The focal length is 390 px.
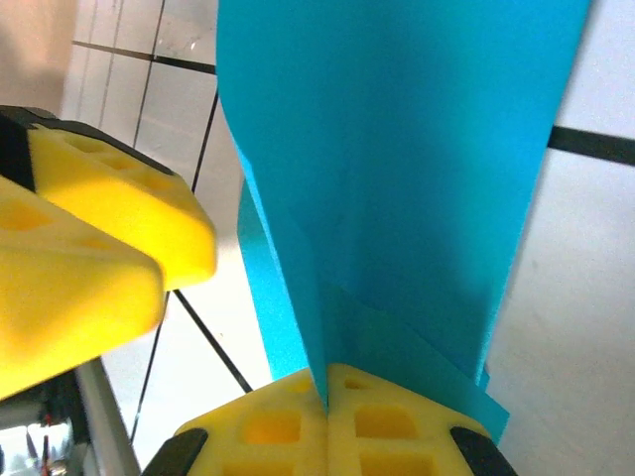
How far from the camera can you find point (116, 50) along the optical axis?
0.980 ft

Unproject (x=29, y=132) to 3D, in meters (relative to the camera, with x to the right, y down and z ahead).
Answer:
(-0.080, -0.030, 0.108)

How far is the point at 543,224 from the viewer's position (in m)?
0.07

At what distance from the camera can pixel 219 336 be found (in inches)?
5.96

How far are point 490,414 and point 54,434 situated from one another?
1.184ft

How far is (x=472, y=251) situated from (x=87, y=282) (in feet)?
0.24

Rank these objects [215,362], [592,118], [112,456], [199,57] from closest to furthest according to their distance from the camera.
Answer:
[592,118] < [215,362] < [199,57] < [112,456]

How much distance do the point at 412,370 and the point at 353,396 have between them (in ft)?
0.05

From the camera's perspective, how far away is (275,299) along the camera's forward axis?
4.89 inches

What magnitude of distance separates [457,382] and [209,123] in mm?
144

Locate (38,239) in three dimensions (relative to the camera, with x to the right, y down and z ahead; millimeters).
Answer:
(-50, 0, 69)

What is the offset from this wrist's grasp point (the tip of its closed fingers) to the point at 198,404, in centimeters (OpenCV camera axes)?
(-5.0, 3.2, 6.7)

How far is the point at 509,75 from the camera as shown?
0.07 m

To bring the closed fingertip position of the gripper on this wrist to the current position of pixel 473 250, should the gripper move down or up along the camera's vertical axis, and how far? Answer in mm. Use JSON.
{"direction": "up", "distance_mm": 33}

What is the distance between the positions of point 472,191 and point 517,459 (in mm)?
50

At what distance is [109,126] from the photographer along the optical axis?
0.30 m

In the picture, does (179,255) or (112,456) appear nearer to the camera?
(179,255)

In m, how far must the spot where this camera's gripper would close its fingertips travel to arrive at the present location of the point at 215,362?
0.07

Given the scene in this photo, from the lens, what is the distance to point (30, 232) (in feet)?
0.23

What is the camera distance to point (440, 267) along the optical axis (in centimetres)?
8.2

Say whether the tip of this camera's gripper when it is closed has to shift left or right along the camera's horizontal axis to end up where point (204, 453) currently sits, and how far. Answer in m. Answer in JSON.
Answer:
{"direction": "left", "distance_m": 0.019}

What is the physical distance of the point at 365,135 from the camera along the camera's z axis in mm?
93

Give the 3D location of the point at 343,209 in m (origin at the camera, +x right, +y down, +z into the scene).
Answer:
(0.006, -0.008, 0.095)

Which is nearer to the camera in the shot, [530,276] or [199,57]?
[530,276]

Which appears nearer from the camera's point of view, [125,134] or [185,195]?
[185,195]

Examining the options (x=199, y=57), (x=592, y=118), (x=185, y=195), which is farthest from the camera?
(x=199, y=57)
